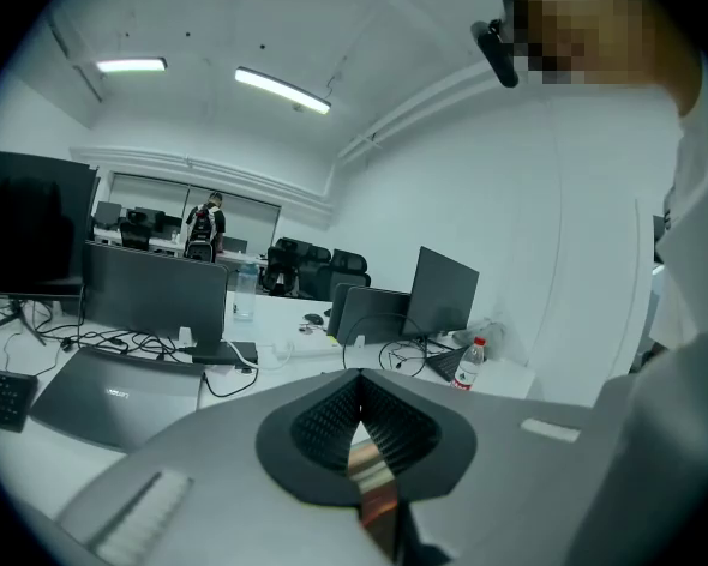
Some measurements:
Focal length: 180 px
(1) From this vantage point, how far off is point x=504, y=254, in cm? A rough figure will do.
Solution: 104 centimetres
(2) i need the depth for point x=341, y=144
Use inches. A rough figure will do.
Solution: 113 inches
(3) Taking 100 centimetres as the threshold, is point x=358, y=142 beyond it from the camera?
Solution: yes
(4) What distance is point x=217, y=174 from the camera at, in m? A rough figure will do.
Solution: 2.19 metres
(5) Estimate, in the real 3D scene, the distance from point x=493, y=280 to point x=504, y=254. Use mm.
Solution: 195 millimetres
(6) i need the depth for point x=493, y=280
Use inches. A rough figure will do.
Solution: 43 inches
